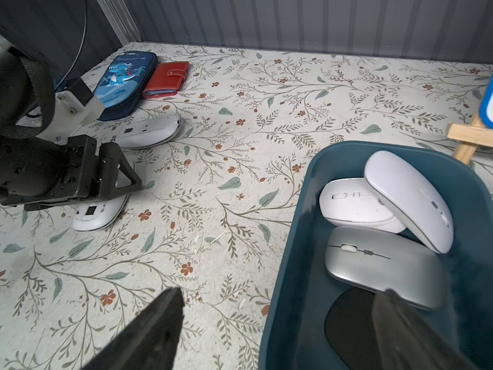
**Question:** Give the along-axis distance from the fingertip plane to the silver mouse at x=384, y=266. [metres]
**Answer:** 0.10 metres.

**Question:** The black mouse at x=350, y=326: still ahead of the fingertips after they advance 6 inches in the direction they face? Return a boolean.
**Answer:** False

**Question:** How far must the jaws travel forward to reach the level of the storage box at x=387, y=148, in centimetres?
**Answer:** 19 centimetres.

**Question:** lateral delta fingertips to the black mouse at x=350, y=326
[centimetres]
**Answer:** Right 6 centimetres.

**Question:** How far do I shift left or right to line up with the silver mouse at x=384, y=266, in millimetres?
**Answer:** Right 96 millimetres.

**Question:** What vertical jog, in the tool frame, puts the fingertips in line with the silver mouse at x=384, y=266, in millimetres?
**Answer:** Down 94 millimetres.

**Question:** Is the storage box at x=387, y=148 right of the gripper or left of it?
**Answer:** Right.

